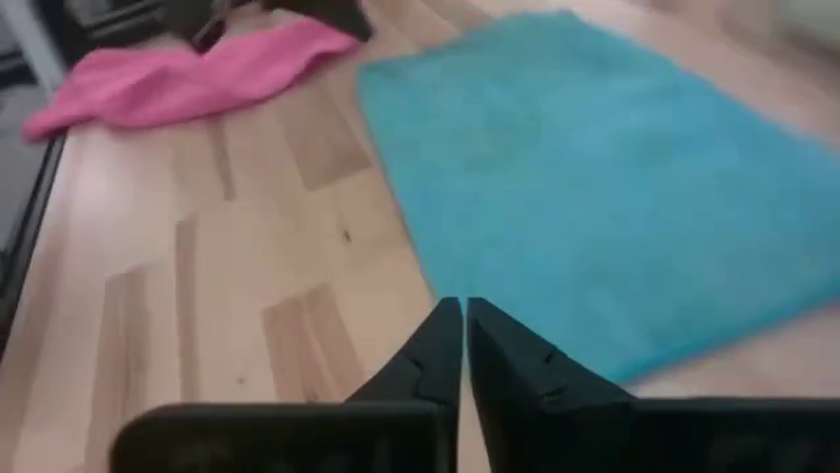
### Q: Based on the wrist camera image, which vertical direction must the end effector shift to point directly at the pink towel at pixel 145,87?
Up

### What is the remaining forward travel for the fingers to reach the pink towel at pixel 145,87 in m?
Around 0.307m

### Which way, and how far, should the hand shift sideways to be centered on the pink towel at pixel 145,87 in m?
0.261m to the left

### On which side, left or right, of the fingers is the turquoise towel at pixel 617,205?
Right

